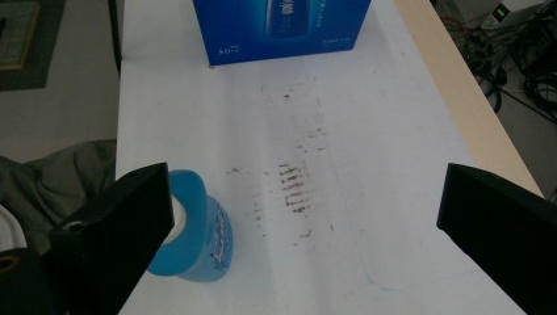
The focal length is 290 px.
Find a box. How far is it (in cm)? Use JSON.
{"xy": [254, 29], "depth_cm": 41.6}
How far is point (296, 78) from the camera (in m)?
0.465
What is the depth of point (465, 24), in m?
1.466
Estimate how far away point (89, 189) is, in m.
0.483
